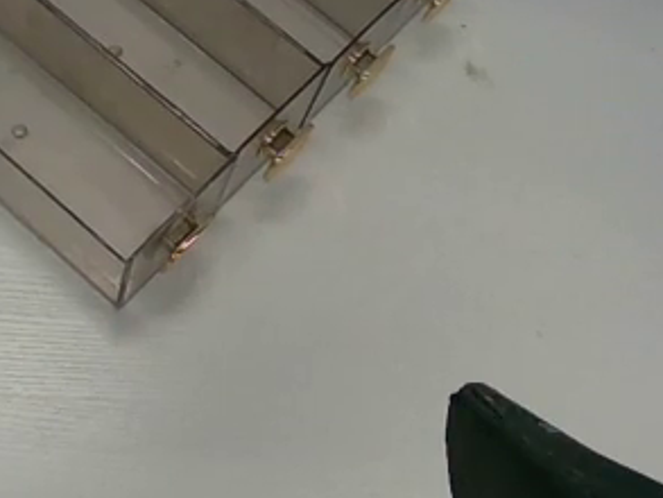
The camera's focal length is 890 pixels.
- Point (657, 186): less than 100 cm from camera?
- Yes.
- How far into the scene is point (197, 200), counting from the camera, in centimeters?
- 42.0 cm.
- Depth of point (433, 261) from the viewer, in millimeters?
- 514 mm.
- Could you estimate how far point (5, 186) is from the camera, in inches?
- 17.0 in.
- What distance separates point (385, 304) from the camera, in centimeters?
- 49.4 cm.
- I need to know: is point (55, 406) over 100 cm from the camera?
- No.
